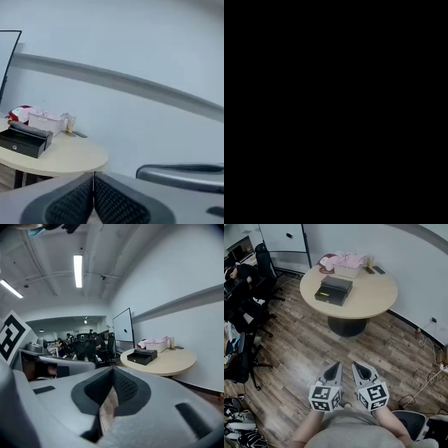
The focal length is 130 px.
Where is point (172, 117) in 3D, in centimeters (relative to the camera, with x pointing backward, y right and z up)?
(-141.1, 68.8, -6.9)

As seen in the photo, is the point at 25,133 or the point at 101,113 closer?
the point at 25,133

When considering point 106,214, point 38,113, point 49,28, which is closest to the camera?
point 106,214

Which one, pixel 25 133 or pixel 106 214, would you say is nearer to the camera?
pixel 106 214

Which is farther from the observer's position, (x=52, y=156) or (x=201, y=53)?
(x=201, y=53)

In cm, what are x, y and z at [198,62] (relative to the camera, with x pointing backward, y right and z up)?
(-131.4, 100.8, 54.6)

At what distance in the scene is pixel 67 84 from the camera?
1364mm

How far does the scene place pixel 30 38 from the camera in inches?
48.30

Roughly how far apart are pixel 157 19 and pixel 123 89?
3.058 ft

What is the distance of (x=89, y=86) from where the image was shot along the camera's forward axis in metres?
1.371

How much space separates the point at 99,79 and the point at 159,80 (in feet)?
2.087

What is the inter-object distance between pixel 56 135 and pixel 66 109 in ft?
1.483

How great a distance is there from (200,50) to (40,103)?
2012mm

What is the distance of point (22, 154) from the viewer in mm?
489

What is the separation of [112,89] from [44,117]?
0.790 metres

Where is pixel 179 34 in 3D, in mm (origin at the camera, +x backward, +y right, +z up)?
(-1300, 819, 890)

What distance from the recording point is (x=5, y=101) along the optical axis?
133.5 cm

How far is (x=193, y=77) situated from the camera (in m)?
1.312

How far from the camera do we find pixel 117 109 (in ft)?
4.547

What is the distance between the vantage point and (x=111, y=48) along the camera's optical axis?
4.156ft

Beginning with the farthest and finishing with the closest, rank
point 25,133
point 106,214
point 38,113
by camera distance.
point 38,113 > point 25,133 > point 106,214

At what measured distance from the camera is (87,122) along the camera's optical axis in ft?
4.524

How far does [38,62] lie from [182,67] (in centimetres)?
168.5
